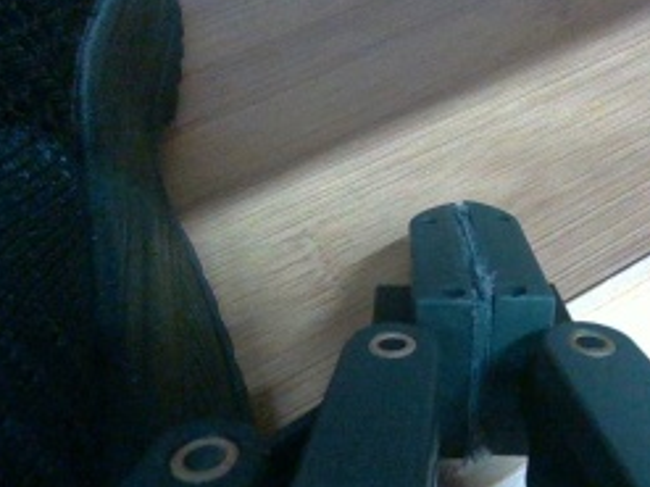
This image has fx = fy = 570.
- camera proximity the spot at (256, 32) vs the spot at (440, 127): the spot at (440, 127)
- the spot at (311, 151) ↔ the spot at (256, 32) distance: 0.05 metres
- the spot at (309, 238) z-depth: 0.13 metres
- the spot at (182, 369) z-depth: 0.09 metres
- farther from camera (the spot at (185, 164) vs the spot at (309, 325)): the spot at (185, 164)
